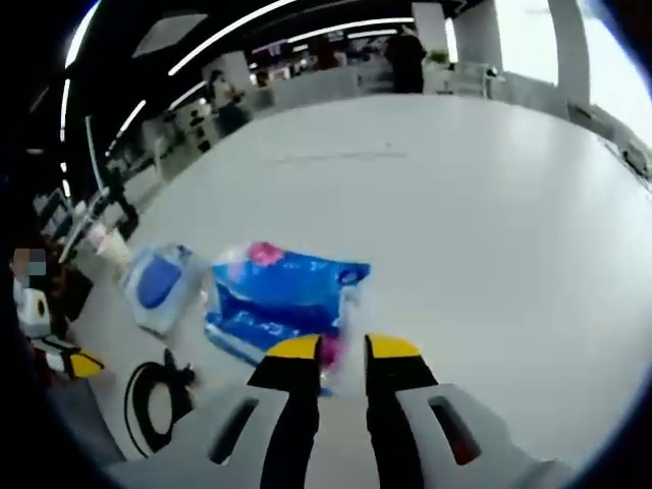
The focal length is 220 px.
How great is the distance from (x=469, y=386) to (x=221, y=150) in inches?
33.32

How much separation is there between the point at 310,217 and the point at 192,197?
1.118ft

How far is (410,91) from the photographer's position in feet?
6.682

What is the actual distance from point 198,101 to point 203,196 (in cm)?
401.0

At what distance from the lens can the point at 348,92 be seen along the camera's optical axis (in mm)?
836

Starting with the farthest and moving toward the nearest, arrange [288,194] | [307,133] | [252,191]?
[307,133] > [252,191] > [288,194]

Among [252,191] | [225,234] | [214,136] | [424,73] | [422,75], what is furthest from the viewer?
[214,136]

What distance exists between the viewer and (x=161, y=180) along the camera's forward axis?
111.0cm

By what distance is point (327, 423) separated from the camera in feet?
0.330

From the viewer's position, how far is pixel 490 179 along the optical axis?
227mm

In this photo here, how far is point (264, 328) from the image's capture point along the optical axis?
15.1 centimetres

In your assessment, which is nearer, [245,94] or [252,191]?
[252,191]

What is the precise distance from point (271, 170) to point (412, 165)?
0.807 ft

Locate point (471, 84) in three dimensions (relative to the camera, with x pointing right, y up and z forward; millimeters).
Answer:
(1834, 2107, 1913)

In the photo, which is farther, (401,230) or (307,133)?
(307,133)

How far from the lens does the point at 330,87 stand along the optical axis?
2.761 feet

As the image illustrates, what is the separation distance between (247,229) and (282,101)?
0.984 metres

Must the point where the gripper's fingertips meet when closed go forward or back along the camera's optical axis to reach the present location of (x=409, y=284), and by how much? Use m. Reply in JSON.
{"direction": "forward", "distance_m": 0.033}

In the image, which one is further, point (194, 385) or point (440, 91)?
point (440, 91)

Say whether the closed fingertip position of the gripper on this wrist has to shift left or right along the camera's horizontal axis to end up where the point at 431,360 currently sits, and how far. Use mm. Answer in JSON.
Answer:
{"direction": "right", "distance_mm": 52}

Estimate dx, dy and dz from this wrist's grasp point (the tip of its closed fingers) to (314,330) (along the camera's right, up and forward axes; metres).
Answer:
(-0.026, -0.007, 0.010)

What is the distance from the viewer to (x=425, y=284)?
15.7cm

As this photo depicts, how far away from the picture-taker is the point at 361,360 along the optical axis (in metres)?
0.129

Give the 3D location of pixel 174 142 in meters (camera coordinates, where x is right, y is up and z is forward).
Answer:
(-3.041, 1.848, 2.942)

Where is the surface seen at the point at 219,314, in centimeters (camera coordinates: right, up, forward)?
(-10.2, -6.6, 16.3)

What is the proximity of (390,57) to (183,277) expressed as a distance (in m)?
2.720

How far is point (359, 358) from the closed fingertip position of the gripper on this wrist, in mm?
25
